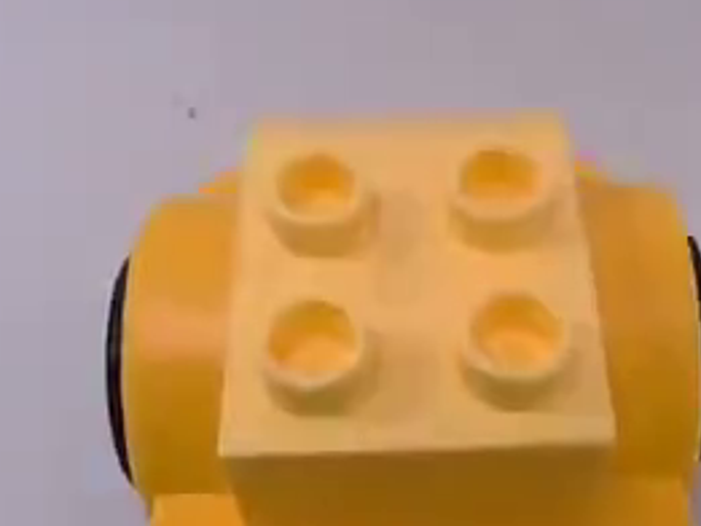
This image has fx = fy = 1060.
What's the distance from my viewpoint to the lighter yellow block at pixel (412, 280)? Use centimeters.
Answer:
9 cm
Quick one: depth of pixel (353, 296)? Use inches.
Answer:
3 in
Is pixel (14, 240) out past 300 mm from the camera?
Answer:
no
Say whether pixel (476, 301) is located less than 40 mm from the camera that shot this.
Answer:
no
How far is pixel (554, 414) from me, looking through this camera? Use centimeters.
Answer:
8 cm
